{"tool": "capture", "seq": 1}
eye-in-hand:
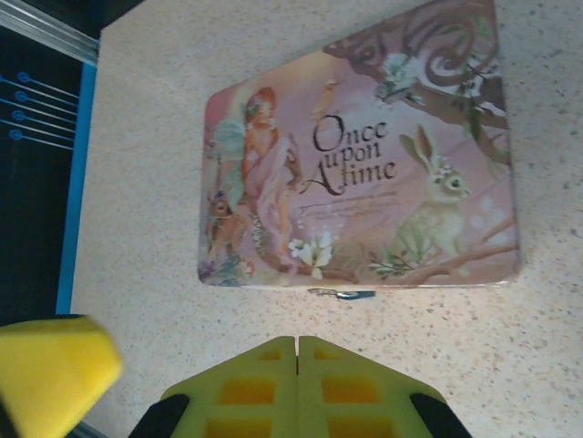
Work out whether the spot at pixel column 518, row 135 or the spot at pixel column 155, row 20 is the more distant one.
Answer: spot at pixel column 155, row 20
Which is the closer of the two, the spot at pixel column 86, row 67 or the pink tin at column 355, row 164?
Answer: pink tin at column 355, row 164
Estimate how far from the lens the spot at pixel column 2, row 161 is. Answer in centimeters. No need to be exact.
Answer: 63
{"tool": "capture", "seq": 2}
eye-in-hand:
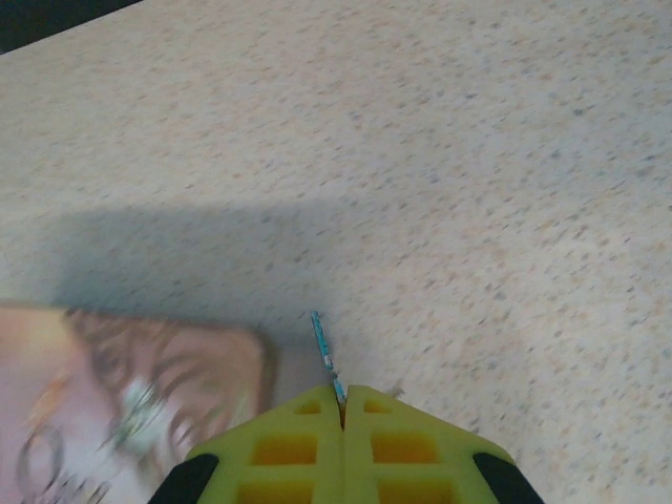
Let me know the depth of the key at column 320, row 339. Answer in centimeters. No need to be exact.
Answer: 24
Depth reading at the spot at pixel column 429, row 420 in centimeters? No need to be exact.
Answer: 7
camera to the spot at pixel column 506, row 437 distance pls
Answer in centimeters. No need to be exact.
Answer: 20
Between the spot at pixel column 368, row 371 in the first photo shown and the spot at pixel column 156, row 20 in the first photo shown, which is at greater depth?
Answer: spot at pixel column 156, row 20 in the first photo shown
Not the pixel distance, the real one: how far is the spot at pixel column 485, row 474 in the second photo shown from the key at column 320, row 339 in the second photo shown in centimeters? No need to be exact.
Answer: 18
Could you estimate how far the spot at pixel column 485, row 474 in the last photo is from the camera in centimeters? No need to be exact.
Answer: 6
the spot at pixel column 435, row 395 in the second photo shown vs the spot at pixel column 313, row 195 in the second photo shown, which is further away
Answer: spot at pixel column 313, row 195 in the second photo shown
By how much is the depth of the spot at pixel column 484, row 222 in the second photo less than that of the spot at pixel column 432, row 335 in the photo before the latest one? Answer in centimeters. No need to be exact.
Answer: 6
